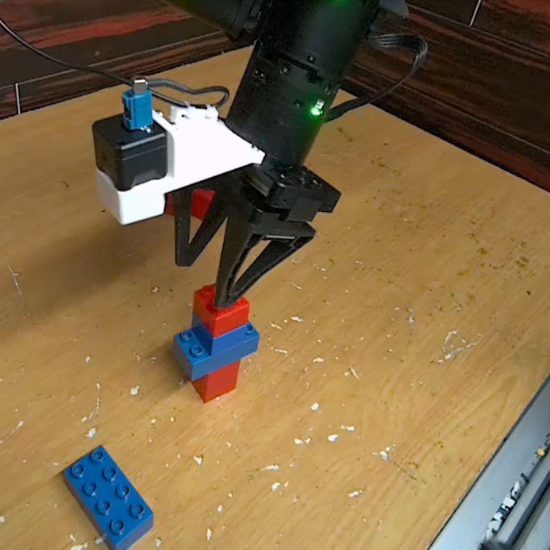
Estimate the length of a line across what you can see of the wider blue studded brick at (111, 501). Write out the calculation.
Physical size ~ 6.5 cm
Edge pixels: (82, 458), (137, 539)
Apparent size = sqrt((137 - 82)**2 + (539 - 458)**2) = 98 px
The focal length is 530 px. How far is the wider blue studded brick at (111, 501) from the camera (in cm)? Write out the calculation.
Distance = focal length * physical size / apparent size = 530 * 6.5 / 98 = 35.2 cm
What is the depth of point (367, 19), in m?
0.292
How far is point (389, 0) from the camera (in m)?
0.297
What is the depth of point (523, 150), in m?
0.787
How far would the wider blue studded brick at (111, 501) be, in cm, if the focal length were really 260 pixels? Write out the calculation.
Distance = focal length * physical size / apparent size = 260 * 6.5 / 98 = 17.2 cm
